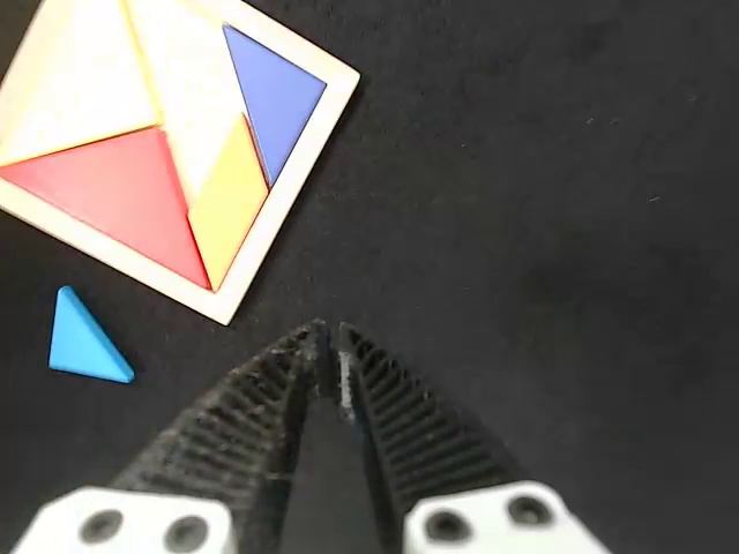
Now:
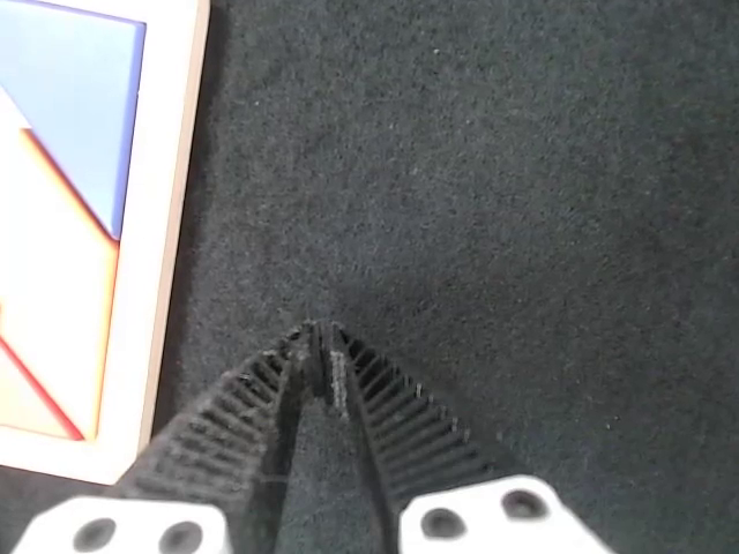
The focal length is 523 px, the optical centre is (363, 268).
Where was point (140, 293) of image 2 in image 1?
[273, 220]
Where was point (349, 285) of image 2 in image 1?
[382, 250]
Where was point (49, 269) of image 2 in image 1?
[227, 191]
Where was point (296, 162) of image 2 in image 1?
[375, 177]
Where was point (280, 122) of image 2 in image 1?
[374, 154]
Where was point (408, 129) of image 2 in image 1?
[437, 179]
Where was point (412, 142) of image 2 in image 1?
[438, 186]
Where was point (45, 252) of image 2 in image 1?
[229, 182]
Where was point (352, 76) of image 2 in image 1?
[418, 143]
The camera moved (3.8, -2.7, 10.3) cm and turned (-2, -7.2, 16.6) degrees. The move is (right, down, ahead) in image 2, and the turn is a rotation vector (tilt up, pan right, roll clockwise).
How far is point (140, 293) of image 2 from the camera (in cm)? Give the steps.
In image 1: (273, 220)
Lens distortion: small
With the camera's turn undone = (273, 220) rotated by (2, 7.2, -16.6) degrees = (326, 221)
Disparity in x = 326 - 140 = 186 px
Pixels from centre = 326 - 363 = -37 px
Depth = (focal length * move right - pixels from centre * move ahead) / disparity = (523 * 3.8 - (-37) * 10.3) / 186 = (1987.4 - (-381.1)) / 186 = 2368.5 / 186 = 12.7 cm
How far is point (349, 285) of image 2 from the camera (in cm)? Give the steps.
In image 1: (382, 250)
Lens distortion: small
With the camera's turn undone = (382, 250) rotated by (2, 7.2, -16.6) degrees = (439, 217)
Disparity in x = 439 - 349 = 90 px
Pixels from centre = 439 - 363 = 76 px
Depth = (focal length * move right - pixels from centre * move ahead) / disparity = (523 * 3.8 - 76 * 10.3) / 90 = (1987.4 - 782.8) / 90 = 1204.6 / 90 = 13.4 cm
